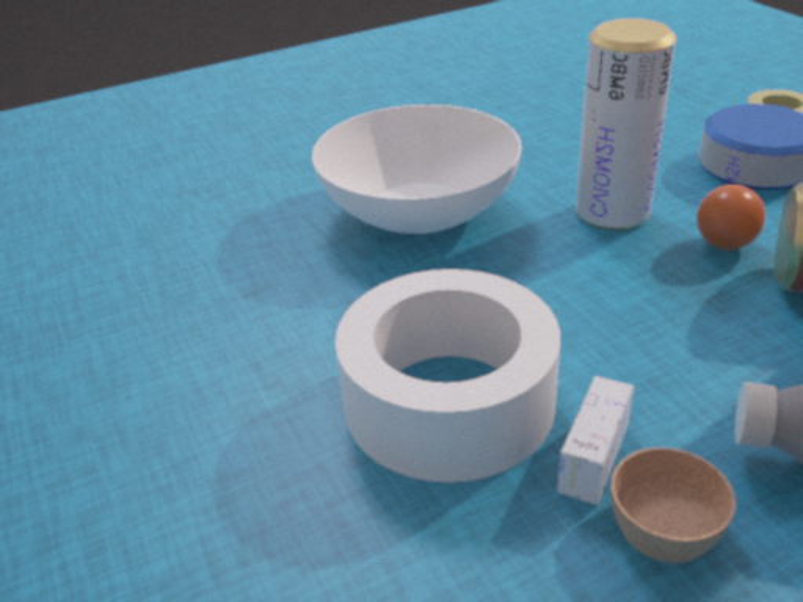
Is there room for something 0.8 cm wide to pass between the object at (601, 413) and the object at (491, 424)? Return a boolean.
True
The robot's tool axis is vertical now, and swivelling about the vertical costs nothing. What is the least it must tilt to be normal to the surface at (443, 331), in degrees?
90°.
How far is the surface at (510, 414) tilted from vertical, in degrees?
0°.
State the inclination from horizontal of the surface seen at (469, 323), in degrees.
90°.
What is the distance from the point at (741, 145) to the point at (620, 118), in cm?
13.1 cm.
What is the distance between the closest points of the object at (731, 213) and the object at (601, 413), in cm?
17.3 cm.
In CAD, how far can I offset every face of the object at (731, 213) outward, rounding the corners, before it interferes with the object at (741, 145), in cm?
6.0 cm.
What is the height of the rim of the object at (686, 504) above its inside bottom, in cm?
1.7 cm.
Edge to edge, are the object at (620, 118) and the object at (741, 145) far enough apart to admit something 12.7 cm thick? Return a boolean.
False
